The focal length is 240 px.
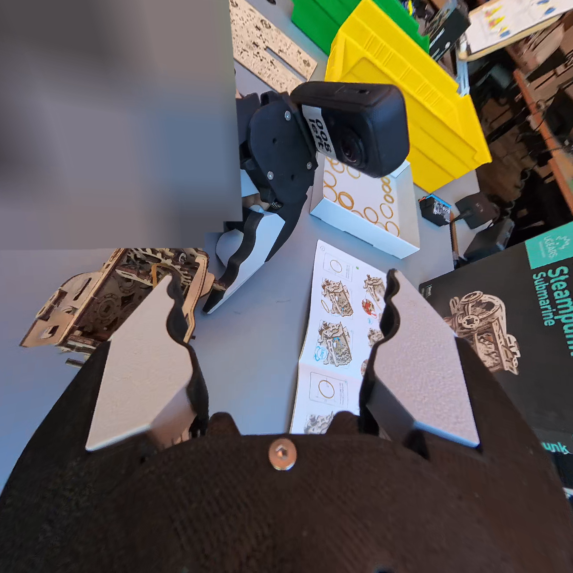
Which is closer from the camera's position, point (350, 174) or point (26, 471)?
point (26, 471)

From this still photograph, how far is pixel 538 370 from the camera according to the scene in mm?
199

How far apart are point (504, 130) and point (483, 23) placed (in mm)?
2040

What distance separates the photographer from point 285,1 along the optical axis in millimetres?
510

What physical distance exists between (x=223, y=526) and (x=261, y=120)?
7.63 inches

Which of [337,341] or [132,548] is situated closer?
[132,548]

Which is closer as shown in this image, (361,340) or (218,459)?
(218,459)

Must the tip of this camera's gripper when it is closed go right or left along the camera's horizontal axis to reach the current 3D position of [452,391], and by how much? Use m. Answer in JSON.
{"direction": "right", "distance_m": 0.047}

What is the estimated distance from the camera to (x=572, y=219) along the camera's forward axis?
1449mm

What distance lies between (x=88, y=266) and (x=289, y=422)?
8.18 inches

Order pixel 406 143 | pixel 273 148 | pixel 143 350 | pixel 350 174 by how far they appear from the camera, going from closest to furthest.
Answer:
pixel 143 350 < pixel 406 143 < pixel 273 148 < pixel 350 174

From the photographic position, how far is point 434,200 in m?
0.438

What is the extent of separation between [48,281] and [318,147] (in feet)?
0.729

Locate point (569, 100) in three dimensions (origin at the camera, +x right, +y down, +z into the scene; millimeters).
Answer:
(1880, -1238, 1597)

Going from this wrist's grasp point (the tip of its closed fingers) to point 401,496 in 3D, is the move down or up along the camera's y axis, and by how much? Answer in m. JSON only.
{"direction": "down", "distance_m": 0.052}

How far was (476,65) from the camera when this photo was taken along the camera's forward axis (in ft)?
9.082

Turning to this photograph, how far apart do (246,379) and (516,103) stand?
10.706 ft

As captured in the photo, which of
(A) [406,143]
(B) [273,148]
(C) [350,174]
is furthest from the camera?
(C) [350,174]

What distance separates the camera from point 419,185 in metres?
0.477

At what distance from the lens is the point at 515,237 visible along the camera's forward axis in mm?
1854

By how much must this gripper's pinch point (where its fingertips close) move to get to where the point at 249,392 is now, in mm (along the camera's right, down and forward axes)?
(-30, 104, 53)

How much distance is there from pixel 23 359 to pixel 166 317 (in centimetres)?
13.7

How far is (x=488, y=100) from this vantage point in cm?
323.9

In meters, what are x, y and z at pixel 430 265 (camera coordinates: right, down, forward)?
(0.241, -0.035, 0.404)

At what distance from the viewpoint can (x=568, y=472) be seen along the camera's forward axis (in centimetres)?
54.5

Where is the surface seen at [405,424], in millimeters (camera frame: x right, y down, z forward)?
(30, 35, 61)

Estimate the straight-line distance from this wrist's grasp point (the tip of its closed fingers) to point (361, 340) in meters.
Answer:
0.166
